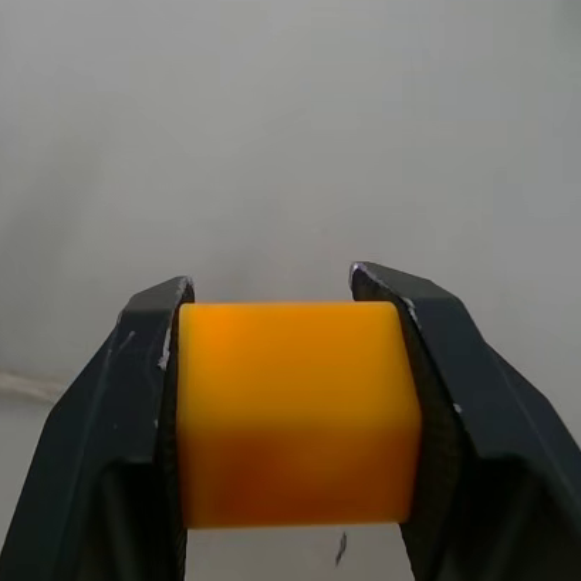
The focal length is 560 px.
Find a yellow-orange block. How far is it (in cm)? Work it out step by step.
Pixel: (296, 412)
Endpoints: (296, 303), (301, 525)
Apparent size = √((301 - 296)² + (525 - 303)²) = 222 px
True size ≈ 2.8 cm
Depth = focal length × true size / apparent size = 560 × 2.8 / 222 = 7.1 cm
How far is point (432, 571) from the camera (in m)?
0.062
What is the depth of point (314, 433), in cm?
6.5
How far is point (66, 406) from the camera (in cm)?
6.2
